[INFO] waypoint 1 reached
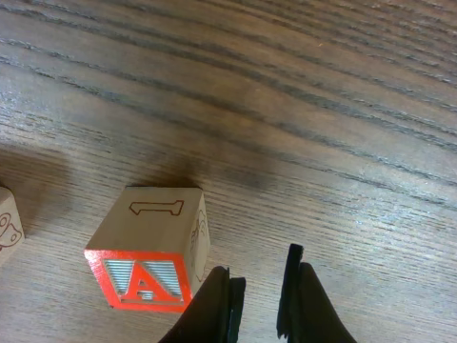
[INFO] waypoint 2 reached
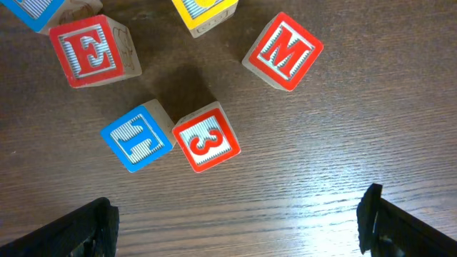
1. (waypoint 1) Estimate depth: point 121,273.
95 mm
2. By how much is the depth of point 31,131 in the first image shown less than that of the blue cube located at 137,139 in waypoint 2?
23 mm
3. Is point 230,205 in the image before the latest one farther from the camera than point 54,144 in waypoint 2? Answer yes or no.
no
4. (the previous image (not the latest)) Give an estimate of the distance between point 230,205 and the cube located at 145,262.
37 mm
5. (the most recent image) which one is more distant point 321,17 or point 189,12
point 321,17
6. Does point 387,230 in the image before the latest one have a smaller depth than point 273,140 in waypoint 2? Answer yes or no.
yes
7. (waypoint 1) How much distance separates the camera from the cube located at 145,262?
91 mm
